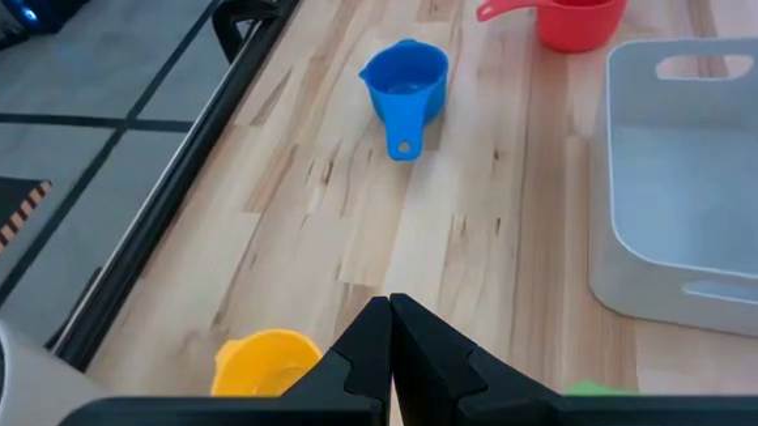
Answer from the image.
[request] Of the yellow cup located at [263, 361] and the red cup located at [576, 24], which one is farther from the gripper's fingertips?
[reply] red cup
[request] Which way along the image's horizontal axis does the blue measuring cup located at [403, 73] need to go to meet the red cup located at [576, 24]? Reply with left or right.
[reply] right
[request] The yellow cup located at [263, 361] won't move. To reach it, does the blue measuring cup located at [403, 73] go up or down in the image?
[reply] down
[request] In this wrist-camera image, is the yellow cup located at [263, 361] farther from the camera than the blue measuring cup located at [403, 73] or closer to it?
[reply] closer
